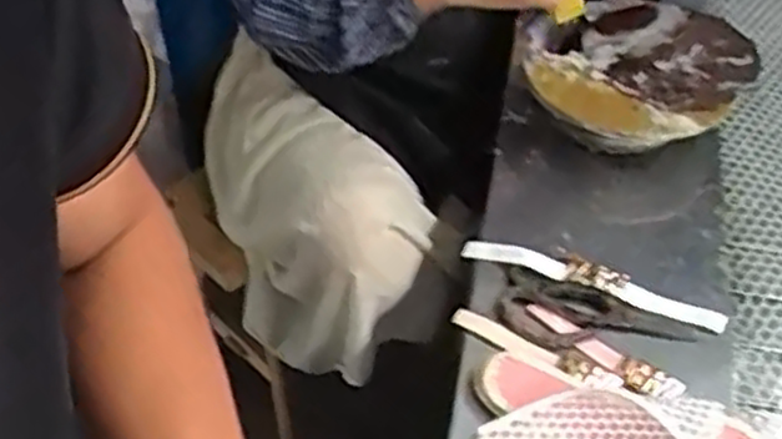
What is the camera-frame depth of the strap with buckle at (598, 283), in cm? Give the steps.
Edges: (467, 241), (729, 321)
Physical size across the line of sight ≈ 26.5 cm
Apparent size = √((729 - 467)² + (321 - 241)²) = 274 px
Focal length ≈ 880 px
Depth = focal length · physical size / apparent size = 880 · 26.5 / 274 = 85.1 cm
